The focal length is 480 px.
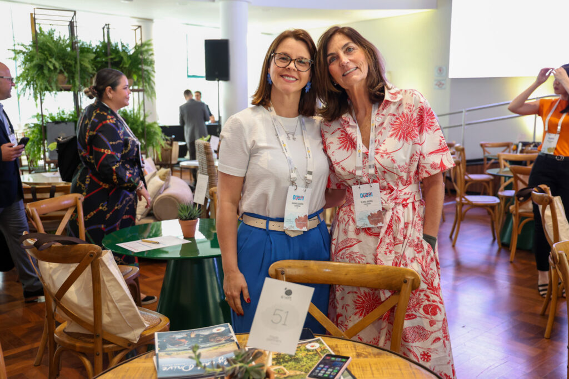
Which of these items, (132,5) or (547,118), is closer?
(547,118)

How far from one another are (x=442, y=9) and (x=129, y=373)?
10.0 meters

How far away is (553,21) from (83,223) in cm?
867

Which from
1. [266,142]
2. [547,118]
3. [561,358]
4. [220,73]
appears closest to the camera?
[266,142]

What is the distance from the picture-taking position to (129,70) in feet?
20.8

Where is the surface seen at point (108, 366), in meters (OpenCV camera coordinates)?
(-0.95, 0.96, 2.62)

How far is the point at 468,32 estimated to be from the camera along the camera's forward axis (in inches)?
365

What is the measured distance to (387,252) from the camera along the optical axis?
169 centimetres

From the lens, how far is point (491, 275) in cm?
429

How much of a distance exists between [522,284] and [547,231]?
1.51m

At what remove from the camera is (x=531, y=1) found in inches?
338

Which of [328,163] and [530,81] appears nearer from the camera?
[328,163]

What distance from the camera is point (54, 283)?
192 cm

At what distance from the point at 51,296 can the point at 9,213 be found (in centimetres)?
197

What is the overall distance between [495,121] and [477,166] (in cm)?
144

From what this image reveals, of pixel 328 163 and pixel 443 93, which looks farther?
pixel 443 93

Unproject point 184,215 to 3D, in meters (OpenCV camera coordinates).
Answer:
(-0.56, 0.14, 2.69)

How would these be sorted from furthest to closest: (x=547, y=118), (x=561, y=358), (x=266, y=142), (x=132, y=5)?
1. (x=132, y=5)
2. (x=547, y=118)
3. (x=561, y=358)
4. (x=266, y=142)

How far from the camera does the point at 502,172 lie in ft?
16.8

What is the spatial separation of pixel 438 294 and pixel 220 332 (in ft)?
2.64

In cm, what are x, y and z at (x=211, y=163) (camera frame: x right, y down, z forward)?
(-74, -26, 489)

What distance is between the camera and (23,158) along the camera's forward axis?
1043 cm

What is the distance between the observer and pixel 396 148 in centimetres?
167
